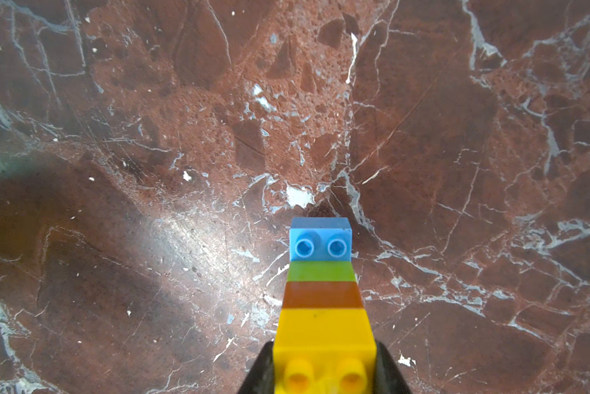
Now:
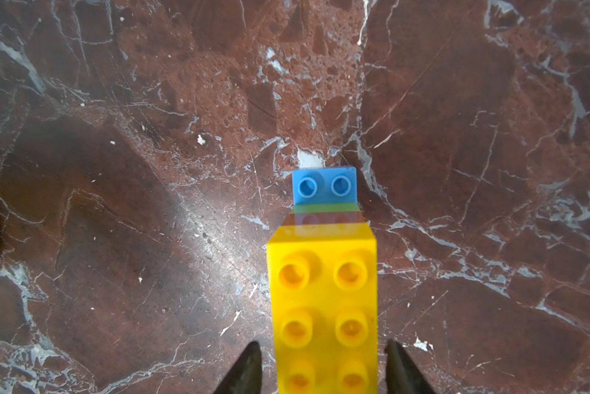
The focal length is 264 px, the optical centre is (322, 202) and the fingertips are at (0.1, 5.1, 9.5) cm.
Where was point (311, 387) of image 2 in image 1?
out of view
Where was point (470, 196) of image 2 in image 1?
[452, 228]
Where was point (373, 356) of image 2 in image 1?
out of view
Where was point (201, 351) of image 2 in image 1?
[195, 377]
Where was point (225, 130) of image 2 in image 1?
[212, 167]
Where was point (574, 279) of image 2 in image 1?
[542, 299]
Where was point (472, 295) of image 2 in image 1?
[452, 315]
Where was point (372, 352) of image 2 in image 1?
out of view
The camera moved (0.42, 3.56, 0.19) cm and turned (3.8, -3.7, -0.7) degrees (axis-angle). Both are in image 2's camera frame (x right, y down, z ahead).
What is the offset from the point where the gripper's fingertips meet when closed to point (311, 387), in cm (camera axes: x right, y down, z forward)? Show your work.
Same point in image 1: out of view, so can't triangulate
Depth ≈ 8.0 cm
Right of the camera ≈ -0.3 cm
Down from the camera ≈ 5.2 cm
From the fingertips = (right, down, depth) - fingertips = (-0.3, 5.2, 8.0) - (0.1, 5.1, 9.5) = (-0.4, 0.1, -1.5) cm
Between the fingers? yes
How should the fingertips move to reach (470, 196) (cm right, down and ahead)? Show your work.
Same point in image 1: (452, 228)
Lens distortion: small
Corrected for the turn = (452, 228) rotated by (-3.8, 3.7, 0.7) degrees = (475, 249)
Disparity in y = 249 - 196 = 53 px
Pixels from centre = 249 - 202 = 47 px
Depth = (focal length * move down - pixels from centre * move ahead) / disparity = (264 * 3.56 - 47 * 0.19) / 53 = (939.84 - 8.93) / 53 = 930.91 / 53 = 17.6 cm
Right of the camera = (x - centre x) * depth / focal length = (470 - 322) * 17.6 / 264 = 9.9 cm
Down from the camera = (y - centre y) * depth / focal length = (196 - 202) * 17.6 / 264 = -0.4 cm
From the fingertips = (right, down, depth) - fingertips = (9.9, -0.4, 17.6) - (0.1, 5.1, 9.5) = (9.8, -5.5, 8.1) cm
Between the fingers? no
